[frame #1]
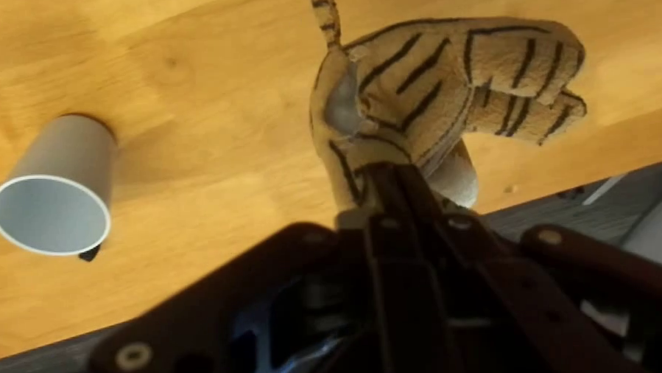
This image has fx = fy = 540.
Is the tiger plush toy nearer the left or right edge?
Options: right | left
right
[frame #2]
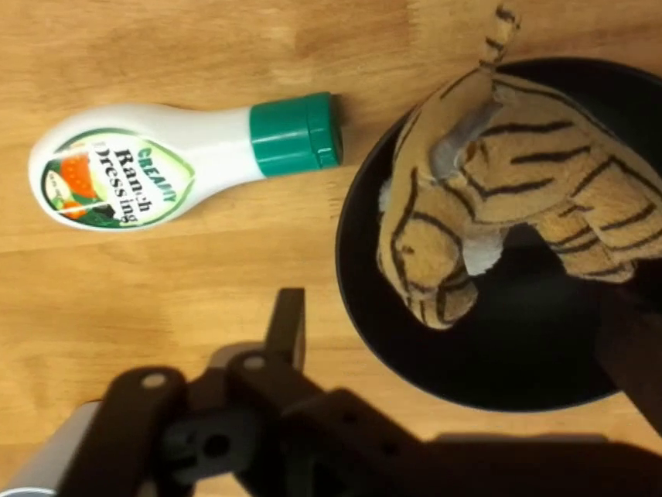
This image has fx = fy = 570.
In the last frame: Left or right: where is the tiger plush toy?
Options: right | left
right
